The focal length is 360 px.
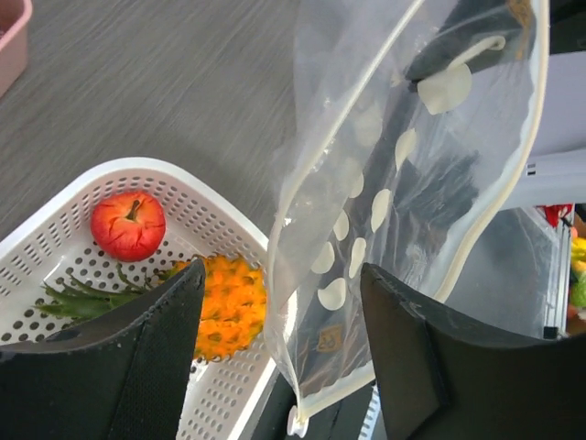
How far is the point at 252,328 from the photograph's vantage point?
1.075 feet

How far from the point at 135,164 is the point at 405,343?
0.289 m

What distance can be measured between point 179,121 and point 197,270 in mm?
348

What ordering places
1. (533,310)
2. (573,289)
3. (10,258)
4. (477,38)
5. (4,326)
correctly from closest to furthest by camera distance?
(477,38)
(10,258)
(4,326)
(533,310)
(573,289)

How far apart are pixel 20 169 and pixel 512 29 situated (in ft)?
1.335

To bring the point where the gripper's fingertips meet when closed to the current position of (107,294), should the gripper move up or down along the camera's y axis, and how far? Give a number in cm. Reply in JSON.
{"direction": "down", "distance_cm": 4.5}

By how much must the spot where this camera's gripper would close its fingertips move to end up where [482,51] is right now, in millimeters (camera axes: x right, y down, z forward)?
(103, -108, 39)

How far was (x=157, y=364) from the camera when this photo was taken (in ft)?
0.302

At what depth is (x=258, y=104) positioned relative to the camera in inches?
19.82

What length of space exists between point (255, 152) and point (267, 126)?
0.046 metres

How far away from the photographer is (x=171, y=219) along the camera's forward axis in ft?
1.286

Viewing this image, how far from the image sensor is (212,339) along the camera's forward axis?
309mm

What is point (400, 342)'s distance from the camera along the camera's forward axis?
0.096 meters

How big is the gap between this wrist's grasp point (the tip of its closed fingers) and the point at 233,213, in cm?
21.3

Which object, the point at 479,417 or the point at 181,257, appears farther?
the point at 181,257

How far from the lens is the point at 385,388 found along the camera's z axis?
0.361ft

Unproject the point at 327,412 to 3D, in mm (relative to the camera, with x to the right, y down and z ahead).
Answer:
(43, 244, 456)

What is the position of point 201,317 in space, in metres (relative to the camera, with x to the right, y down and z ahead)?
(-0.078, 0.081, 0.304)

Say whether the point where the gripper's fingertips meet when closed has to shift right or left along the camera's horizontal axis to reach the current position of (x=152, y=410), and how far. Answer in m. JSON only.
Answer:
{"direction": "left", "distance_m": 0.032}

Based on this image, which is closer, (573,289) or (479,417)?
(479,417)

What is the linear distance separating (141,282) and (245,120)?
0.249 meters

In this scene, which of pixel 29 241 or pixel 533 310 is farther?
pixel 533 310

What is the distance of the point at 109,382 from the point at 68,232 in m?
0.309

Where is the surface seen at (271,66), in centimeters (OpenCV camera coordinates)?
(-3.3, -23.0, 53.0)

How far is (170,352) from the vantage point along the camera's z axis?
0.337 ft

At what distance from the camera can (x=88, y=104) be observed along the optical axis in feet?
1.263

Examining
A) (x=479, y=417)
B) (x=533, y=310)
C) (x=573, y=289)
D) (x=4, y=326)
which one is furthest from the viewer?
(x=573, y=289)
